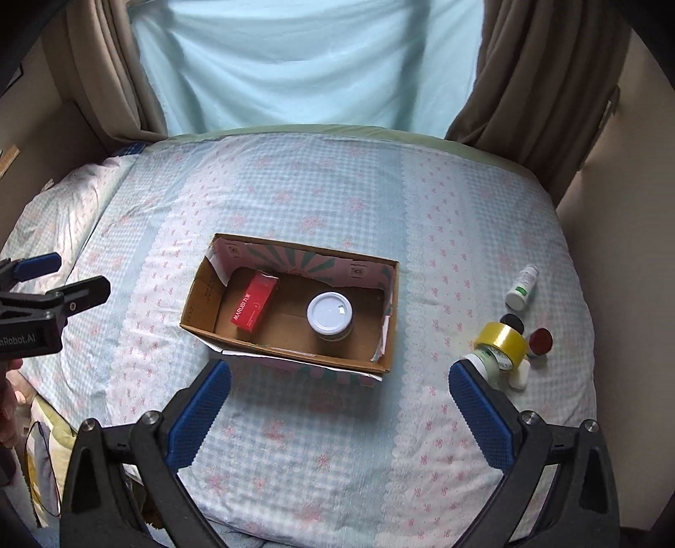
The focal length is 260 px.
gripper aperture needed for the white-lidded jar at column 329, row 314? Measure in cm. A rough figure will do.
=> 7 centimetres
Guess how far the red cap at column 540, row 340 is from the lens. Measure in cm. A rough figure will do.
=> 38 centimetres
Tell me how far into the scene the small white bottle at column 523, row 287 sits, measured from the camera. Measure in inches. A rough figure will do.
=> 17 inches
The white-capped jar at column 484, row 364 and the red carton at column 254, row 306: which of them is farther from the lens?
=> the red carton
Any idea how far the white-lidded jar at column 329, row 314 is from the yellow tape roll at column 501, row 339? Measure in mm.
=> 279 millimetres
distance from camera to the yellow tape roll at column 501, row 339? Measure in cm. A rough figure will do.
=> 34 centimetres
